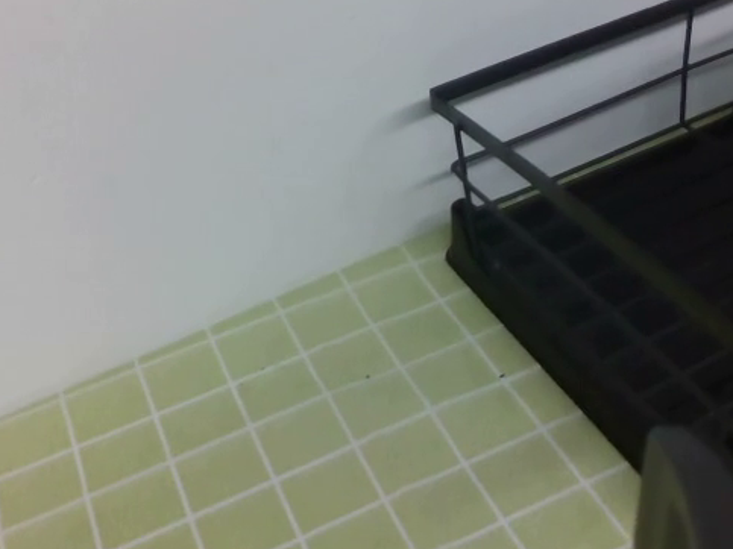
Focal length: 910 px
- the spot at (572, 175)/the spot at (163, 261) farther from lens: the spot at (572, 175)
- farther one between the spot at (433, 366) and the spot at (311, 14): the spot at (433, 366)
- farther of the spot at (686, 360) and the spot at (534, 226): the spot at (534, 226)
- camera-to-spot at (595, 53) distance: 0.633 meters
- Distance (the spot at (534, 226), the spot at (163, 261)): 0.262 meters
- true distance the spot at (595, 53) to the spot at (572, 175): 0.099 meters
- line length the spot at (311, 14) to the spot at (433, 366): 0.229 meters
